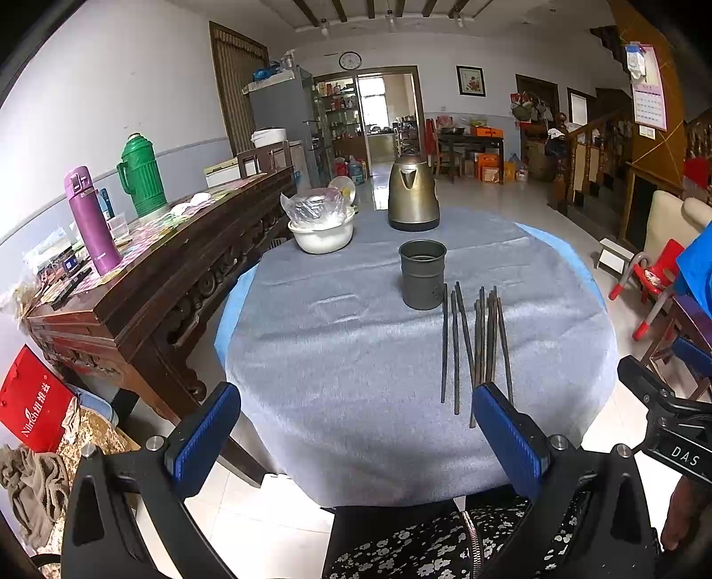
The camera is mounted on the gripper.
**With the spot at pixel column 347, row 262 as zero, what's the depth of the spot at pixel column 300, row 126 in mm?**
1977 millimetres

**What's the distance to the spot at pixel column 373, row 354 from the camera position in mm?**
397 millimetres

**What's the distance to the spot at pixel column 366, row 110 from the camera position in mm?**
3718 millimetres

**Along the viewing direction, how far away is the spot at pixel column 343, row 220 in mm?**
653 millimetres

**Does the spot at pixel column 157, row 151 lie beyond 2500 millimetres of the camera? Answer yes or no.**
no

**What's the distance from my viewpoint to the spot at pixel column 486, row 485 in mm?**
230 millimetres

**Straight-line distance, the spot at pixel column 373, row 354 to the spot at pixel column 157, row 151 in mm?**
2100 millimetres

